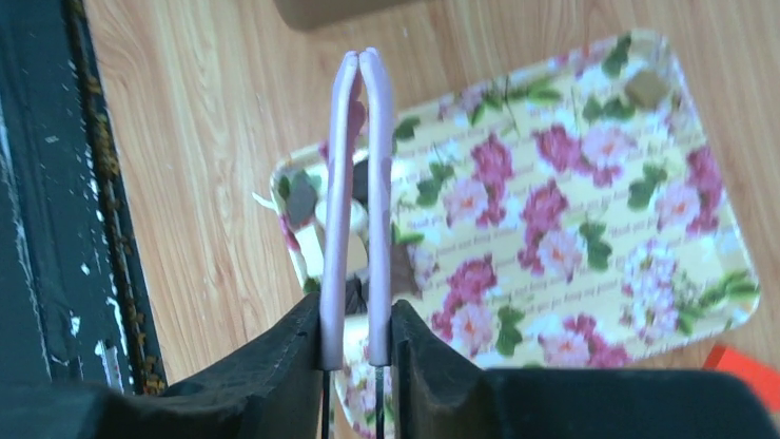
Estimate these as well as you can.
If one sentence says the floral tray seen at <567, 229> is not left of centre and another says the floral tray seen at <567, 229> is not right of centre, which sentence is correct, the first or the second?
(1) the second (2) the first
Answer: 2
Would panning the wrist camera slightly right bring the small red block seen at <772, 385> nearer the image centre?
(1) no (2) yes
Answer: 2
